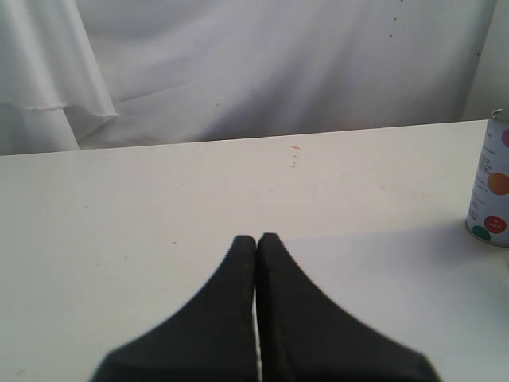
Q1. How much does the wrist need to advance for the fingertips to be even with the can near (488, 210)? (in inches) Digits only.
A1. 10.6

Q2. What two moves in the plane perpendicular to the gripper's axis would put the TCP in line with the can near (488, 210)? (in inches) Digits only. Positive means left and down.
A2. -9.5, 4.2

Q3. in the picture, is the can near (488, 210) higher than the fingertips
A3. yes

